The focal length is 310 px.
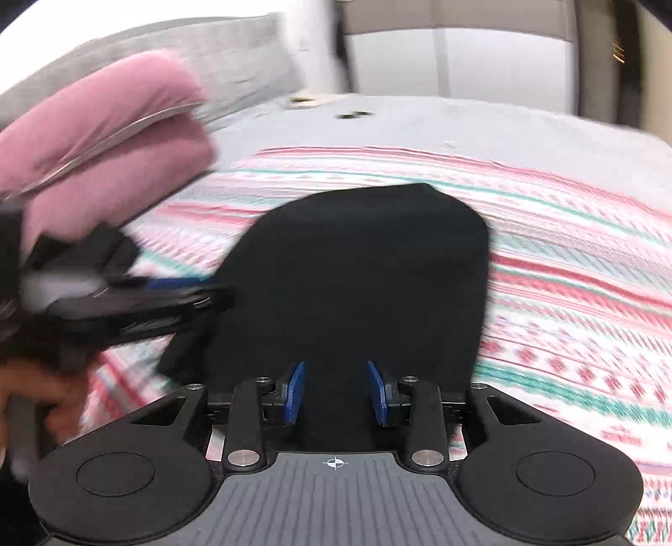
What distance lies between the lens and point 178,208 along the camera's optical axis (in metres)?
0.490

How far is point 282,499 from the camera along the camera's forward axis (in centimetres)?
4.9

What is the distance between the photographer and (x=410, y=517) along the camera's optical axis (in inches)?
1.76

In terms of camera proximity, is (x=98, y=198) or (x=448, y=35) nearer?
(x=98, y=198)

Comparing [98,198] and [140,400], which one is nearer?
[140,400]

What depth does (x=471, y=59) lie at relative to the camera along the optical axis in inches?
53.68

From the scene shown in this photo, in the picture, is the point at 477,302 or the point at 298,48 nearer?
the point at 477,302

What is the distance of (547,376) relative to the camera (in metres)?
0.172

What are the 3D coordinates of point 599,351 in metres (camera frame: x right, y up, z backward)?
(0.194, -0.045, -0.173)

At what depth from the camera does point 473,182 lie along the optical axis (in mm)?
402

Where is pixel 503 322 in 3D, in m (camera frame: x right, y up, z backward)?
(0.122, -0.023, -0.212)

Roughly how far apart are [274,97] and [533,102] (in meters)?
1.481

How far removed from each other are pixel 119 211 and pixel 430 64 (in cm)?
190.6

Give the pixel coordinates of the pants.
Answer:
(360, 269)

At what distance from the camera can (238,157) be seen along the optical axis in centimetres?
68.2

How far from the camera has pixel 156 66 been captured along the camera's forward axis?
1.513ft

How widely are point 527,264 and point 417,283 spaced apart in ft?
0.439

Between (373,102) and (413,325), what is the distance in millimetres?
1193
